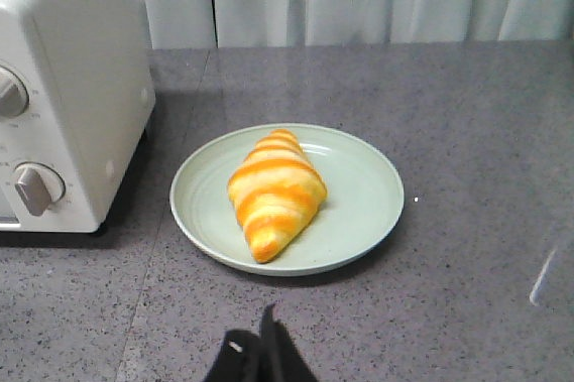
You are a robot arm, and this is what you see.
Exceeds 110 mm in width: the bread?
no

